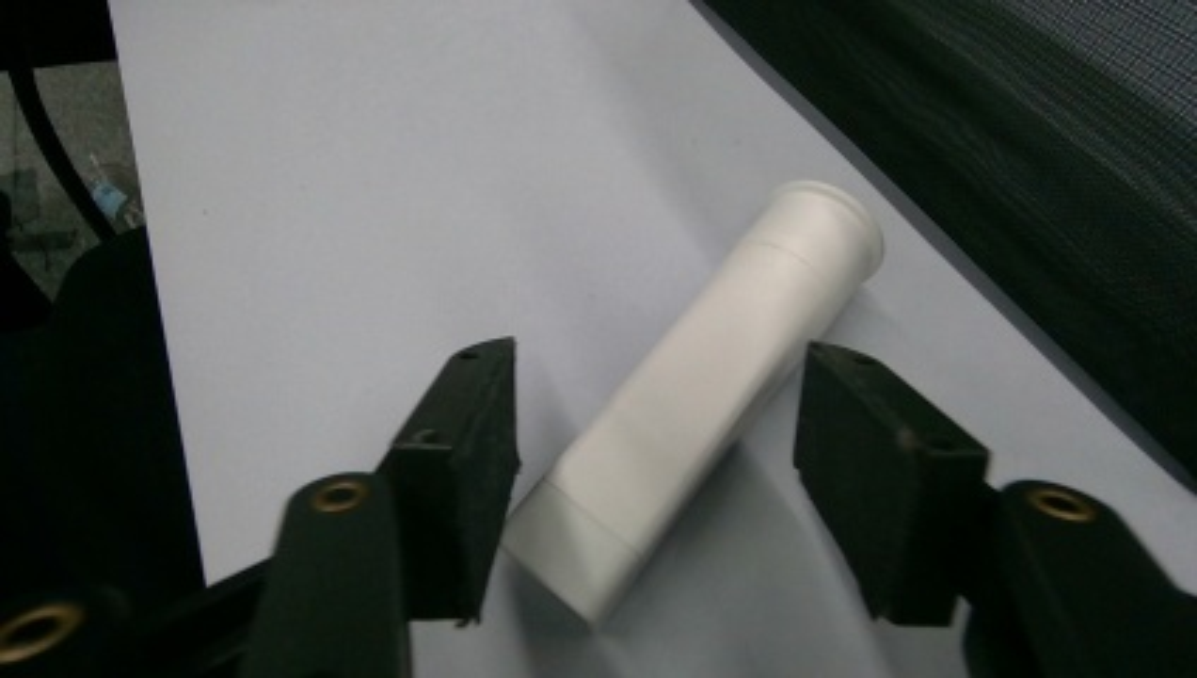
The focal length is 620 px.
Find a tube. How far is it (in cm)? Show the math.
Position in the image: (707, 382)
Endpoints: (543, 584), (848, 195)
Size in pixels = √((848 - 543)² + (584 - 195)²) = 494 px
True size ≈ 8.8 cm
Distance = focal length × true size / size in pixels = 620 × 8.8 / 494 = 11.0 cm
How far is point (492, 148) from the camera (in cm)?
16.4
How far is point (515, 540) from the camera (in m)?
0.089
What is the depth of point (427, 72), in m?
0.182
